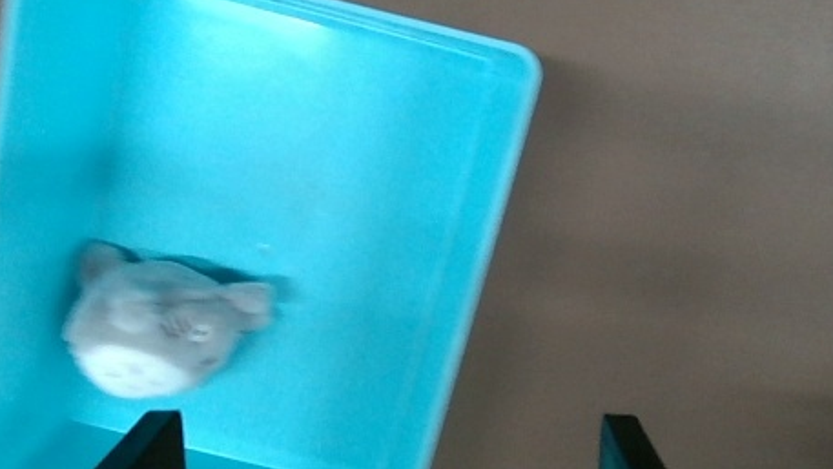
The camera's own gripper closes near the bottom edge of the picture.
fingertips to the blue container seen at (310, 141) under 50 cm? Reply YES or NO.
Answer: YES
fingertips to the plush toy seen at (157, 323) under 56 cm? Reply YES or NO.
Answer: YES
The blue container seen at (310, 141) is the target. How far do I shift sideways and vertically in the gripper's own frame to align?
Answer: left 6.6 cm / up 6.6 cm
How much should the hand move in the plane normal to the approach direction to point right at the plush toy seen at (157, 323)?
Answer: left 14.1 cm / down 3.1 cm
